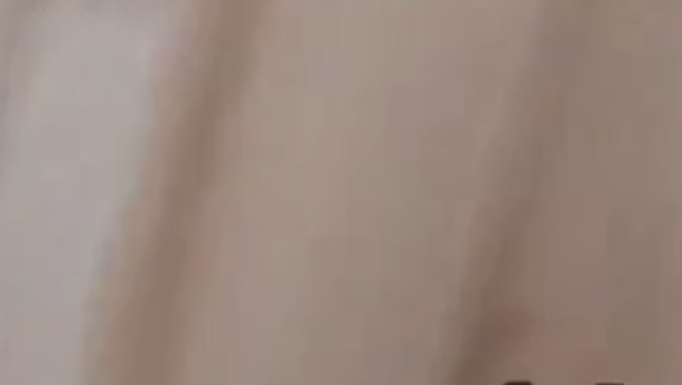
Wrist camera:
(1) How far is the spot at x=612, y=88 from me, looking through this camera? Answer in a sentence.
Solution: The camera sees the spot at x=612, y=88 at a depth of 15.5 centimetres.
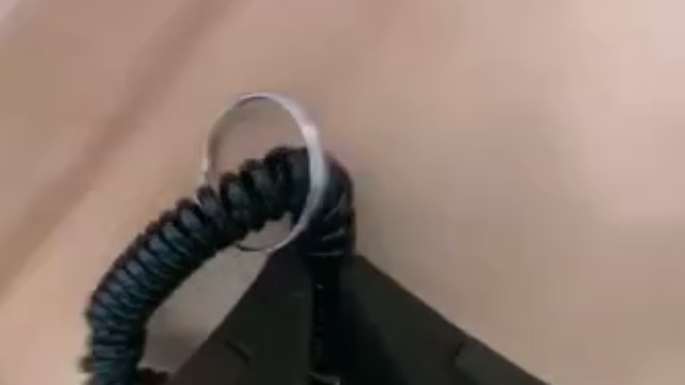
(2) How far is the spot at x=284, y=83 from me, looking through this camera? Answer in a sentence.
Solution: The camera sees the spot at x=284, y=83 at a depth of 9.8 centimetres.
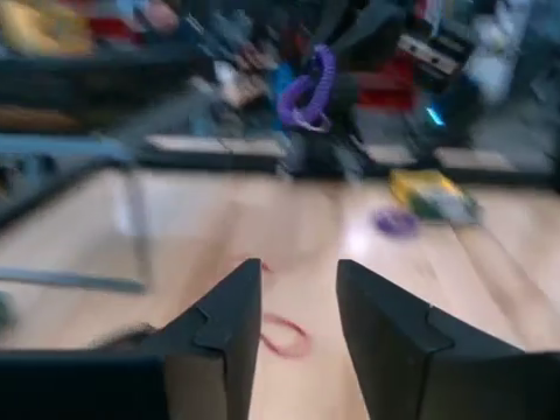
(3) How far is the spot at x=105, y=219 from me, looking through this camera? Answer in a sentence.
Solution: The camera sees the spot at x=105, y=219 at a depth of 46.0 centimetres.
